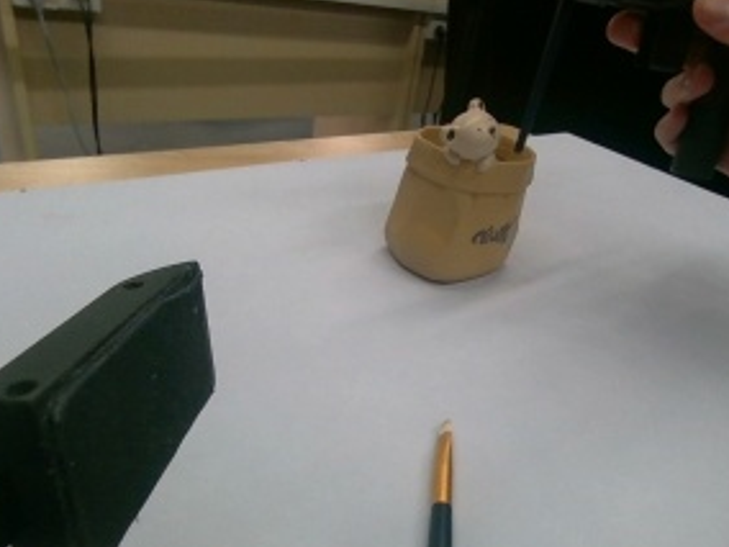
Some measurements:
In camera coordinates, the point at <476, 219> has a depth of 314 mm.
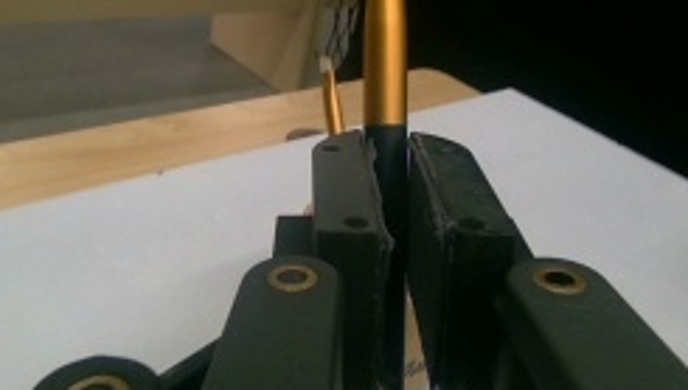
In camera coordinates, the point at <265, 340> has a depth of 64 mm.
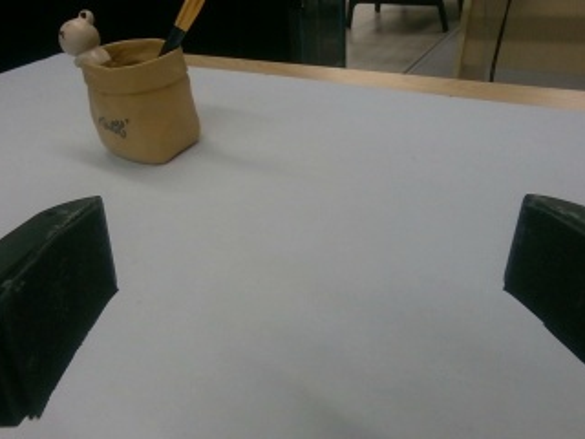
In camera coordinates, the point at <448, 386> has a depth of 151 mm.
